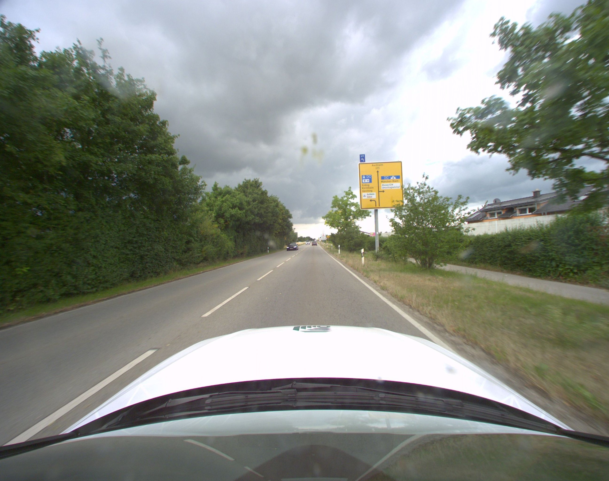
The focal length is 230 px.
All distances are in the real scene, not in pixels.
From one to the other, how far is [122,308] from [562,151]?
9.67 meters

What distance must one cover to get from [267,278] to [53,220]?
22.9 feet

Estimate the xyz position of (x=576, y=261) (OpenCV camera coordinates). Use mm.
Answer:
(9860, 825, 8383)

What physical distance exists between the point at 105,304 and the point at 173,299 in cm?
206

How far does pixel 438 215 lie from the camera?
866cm

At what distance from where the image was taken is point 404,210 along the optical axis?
1005 centimetres

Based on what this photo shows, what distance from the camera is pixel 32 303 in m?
6.26

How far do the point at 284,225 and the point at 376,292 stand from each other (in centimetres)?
4266

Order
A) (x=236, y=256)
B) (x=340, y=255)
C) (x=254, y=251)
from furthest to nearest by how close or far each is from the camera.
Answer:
1. (x=254, y=251)
2. (x=236, y=256)
3. (x=340, y=255)

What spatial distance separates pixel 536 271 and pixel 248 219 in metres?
21.3

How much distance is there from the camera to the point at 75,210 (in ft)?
24.6

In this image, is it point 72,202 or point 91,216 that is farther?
point 91,216

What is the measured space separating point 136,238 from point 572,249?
1746 cm

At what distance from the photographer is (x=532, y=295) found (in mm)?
5354

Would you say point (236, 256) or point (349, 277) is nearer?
point (349, 277)

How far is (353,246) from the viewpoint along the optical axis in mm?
25229

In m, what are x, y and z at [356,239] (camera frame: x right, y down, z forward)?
(4.75, 0.04, 22.85)

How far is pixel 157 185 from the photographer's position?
31.8 feet

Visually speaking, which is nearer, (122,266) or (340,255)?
(122,266)

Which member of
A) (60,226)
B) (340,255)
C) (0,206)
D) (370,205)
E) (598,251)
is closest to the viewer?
(0,206)

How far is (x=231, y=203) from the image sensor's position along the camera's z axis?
70.4 ft

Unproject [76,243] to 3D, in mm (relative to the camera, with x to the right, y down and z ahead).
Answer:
(-7701, 144, 7548)

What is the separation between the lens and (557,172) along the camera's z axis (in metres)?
4.34
